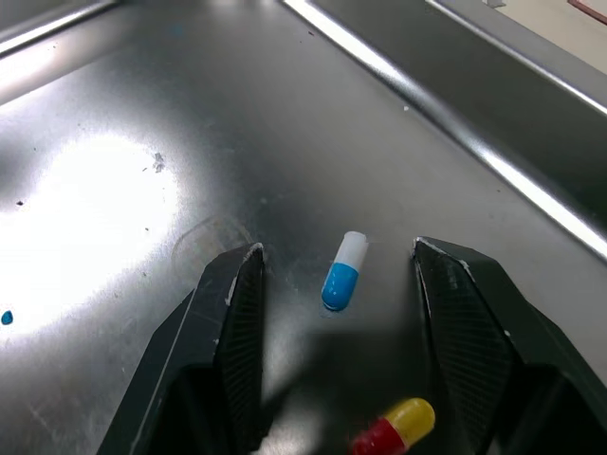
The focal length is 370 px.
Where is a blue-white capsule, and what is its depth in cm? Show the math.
Position in the image: (342, 277)
Opposite edges: (331, 309), (357, 232)
Size in the image = √((357 - 331)² + (309 - 232)²) = 81 px
Physical size ≈ 2.3 cm
Depth = focal length × physical size / size in the image = 370 × 2.3 / 81 = 10.5 cm
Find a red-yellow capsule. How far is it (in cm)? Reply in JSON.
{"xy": [408, 422], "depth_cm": 8.2}
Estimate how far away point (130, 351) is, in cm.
9.2
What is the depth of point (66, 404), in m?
0.087
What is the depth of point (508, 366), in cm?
5.9
